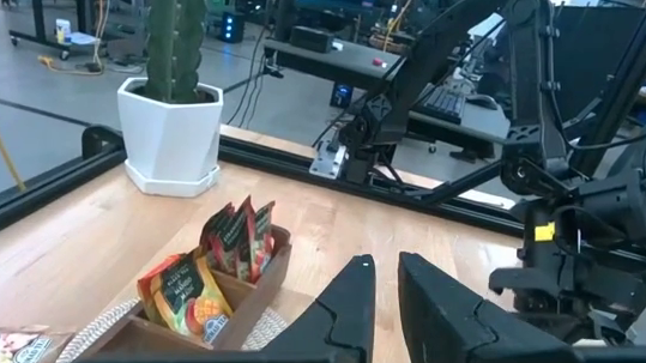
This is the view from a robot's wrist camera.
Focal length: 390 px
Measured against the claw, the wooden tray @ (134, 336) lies left.
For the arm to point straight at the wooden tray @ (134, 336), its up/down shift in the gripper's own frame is one hundred forty-three millimetres down.
